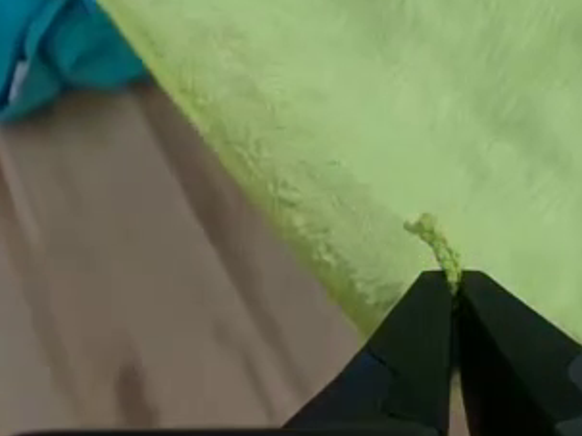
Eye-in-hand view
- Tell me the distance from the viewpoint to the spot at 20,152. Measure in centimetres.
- 39.1 cm.
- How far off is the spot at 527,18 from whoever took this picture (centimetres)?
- 26.7 cm.
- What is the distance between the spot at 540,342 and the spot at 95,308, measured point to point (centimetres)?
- 28.3 cm.
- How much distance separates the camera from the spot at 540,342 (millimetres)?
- 74 mm.
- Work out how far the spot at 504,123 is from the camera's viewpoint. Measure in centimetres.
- 25.3 cm.
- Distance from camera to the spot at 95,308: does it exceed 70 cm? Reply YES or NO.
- NO.
